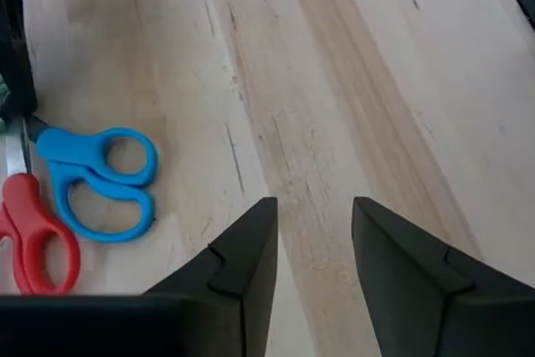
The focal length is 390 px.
Operator: Calling sorted(objects, key=lambda o: o.y) on pixel coordinates with y pointing down, which is last, the red handle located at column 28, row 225 or the blue-handled scissors?
Robot: The red handle.
Operator: When the red handle is dragged toward the photo's centre, which side of it leads, left or right?
Robot: Right.
Operator: If you had to nudge the red handle out of the gripper's reach, which direction, right or left, in the camera frame would you nudge it?
Robot: Left.
Operator: Measuring the blue-handled scissors's sideways offset from the gripper along the camera's left-to-right axis, is it negative or positive?
Robot: Negative.
Operator: If you read the photo like a line of English text, does the blue-handled scissors come after or before the middle?
Robot: Before.
